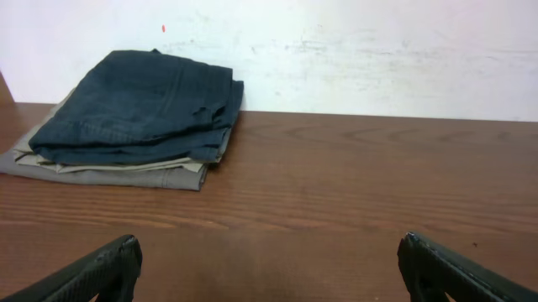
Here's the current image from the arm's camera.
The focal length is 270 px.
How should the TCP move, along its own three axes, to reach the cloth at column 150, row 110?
left 0.195 meters, down 0.061 meters, forward 0.351 meters

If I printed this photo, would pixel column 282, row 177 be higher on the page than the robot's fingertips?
yep

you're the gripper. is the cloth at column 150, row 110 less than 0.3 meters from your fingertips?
nope

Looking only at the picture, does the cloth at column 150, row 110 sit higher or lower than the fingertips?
higher

